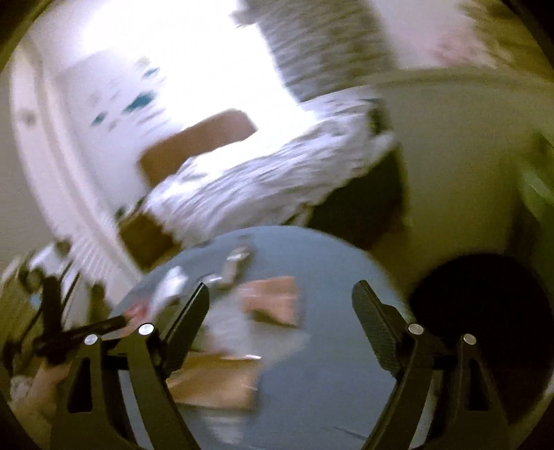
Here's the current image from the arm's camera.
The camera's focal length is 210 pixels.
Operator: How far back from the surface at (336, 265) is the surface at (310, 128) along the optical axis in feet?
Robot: Approximately 4ft.
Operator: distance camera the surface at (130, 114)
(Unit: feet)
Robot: I'd estimate 6ft.
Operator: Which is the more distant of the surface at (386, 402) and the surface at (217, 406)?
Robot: The surface at (217, 406), I'd say.
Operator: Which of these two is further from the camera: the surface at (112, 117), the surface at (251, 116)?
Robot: The surface at (251, 116) is further.
